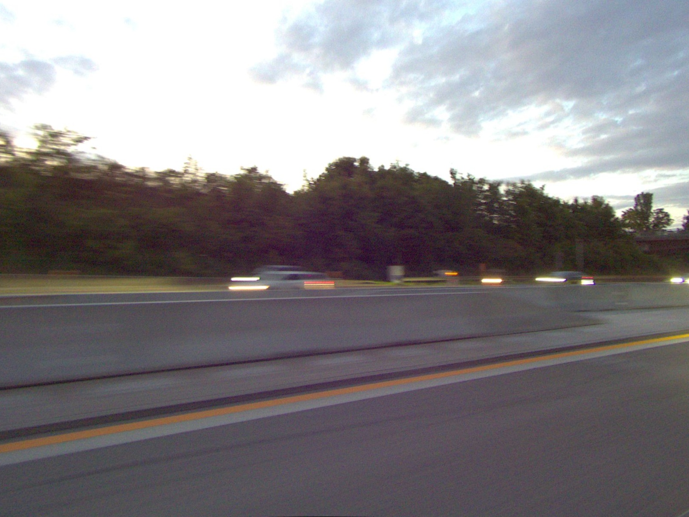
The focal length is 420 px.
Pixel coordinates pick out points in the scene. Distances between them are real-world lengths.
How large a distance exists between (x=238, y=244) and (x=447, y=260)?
25.0m

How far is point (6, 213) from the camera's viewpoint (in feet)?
92.4

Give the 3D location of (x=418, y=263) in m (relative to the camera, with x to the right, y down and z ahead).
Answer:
(8.17, 0.52, 47.40)

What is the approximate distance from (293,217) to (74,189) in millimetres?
19148

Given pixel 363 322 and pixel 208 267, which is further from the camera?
pixel 208 267

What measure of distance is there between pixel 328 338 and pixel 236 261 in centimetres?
3081

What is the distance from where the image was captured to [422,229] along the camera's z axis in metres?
45.2

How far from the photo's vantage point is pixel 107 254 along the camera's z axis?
3081 cm

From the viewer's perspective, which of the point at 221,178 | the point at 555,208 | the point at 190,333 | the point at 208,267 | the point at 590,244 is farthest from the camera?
the point at 590,244

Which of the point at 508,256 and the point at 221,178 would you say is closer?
the point at 221,178

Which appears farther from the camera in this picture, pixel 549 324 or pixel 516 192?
pixel 516 192

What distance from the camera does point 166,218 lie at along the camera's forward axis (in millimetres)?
33403

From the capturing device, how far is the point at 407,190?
46.0 m

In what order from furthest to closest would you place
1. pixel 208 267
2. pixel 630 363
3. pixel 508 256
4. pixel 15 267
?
pixel 508 256 → pixel 208 267 → pixel 15 267 → pixel 630 363

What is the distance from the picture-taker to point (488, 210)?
195 feet

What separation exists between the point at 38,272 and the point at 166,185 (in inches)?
618

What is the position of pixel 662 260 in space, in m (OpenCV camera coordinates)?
(54.19, 0.41, 75.43)

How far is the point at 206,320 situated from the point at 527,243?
57.3 metres

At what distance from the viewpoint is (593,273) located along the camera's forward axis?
63.3m

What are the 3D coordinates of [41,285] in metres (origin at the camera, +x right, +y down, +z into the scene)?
(-18.89, 1.62, 25.48)

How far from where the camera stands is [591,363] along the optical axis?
6.61m

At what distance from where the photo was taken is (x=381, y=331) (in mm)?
7098

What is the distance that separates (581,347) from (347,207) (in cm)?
3702
